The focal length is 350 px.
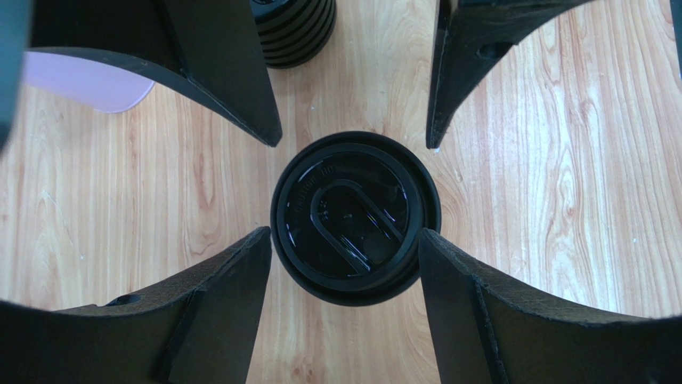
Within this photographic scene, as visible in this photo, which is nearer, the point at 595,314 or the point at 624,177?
the point at 595,314

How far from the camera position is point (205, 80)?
4.76 inches

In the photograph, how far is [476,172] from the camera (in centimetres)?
25.4

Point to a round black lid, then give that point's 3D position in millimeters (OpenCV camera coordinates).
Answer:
(355, 217), at (4, 10, 161)

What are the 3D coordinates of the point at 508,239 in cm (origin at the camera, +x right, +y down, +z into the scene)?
(11.5, 3.1, 24.4)

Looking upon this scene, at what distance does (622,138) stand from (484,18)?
227 mm

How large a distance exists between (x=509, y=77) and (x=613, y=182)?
3.98 inches

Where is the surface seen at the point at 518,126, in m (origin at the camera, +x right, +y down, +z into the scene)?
(0.125, -0.050, 0.249)

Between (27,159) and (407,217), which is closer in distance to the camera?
(407,217)

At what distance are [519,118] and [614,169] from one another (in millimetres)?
70

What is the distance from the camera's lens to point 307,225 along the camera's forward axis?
16.3 cm

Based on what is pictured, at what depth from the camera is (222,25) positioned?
13.0 cm

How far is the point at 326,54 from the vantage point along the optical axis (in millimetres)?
290

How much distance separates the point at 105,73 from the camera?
291 millimetres

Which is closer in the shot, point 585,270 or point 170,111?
point 585,270

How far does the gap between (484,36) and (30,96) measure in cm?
47.7

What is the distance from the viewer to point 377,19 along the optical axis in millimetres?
282

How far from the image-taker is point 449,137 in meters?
0.260
